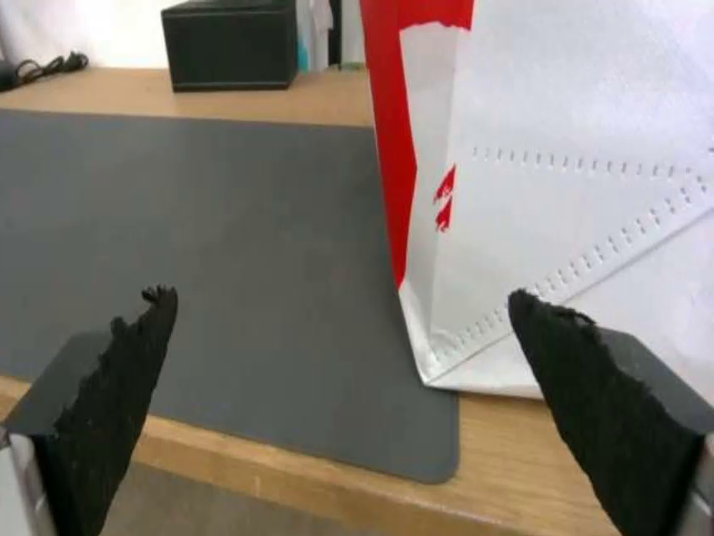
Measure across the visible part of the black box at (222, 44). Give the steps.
Actual size ~ 21.5 cm
Endpoints: (166, 46), (296, 43)
Apparent size = sqrt((296 - 166)**2 + (46 - 43)**2) = 130 px
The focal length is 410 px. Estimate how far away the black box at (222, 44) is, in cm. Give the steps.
Depth = focal length * actual size / apparent size = 410 * 21.5 / 130 = 67.8 cm
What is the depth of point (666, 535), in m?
0.08
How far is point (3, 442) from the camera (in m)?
0.07
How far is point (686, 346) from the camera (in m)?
0.18
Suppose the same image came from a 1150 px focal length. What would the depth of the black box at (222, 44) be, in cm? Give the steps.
Depth = focal length * actual size / apparent size = 1150 * 21.5 / 130 = 190.2 cm
